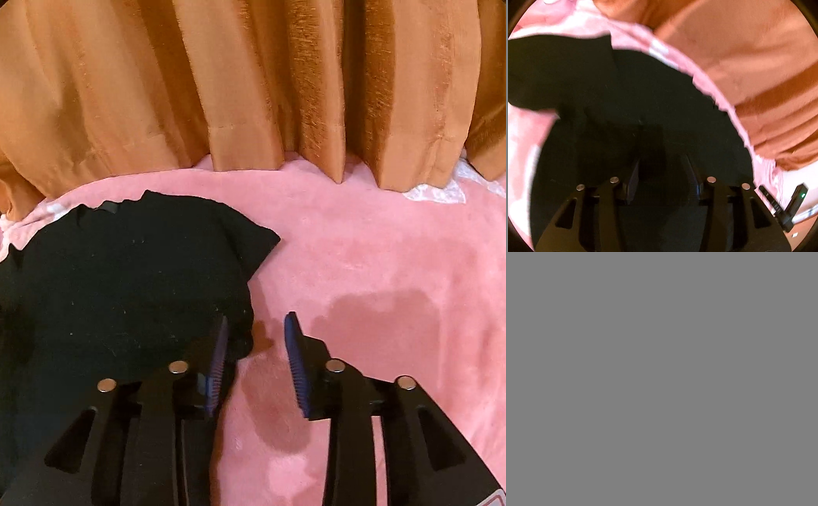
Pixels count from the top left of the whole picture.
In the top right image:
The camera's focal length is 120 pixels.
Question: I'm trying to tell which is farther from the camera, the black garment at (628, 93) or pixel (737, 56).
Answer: Pixel (737, 56).

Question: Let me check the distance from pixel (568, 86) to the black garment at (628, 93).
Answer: 3 in.

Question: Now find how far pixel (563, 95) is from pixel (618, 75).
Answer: 3 in.

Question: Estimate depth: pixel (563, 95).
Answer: 4 in.

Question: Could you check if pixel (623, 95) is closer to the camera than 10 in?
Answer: Yes.

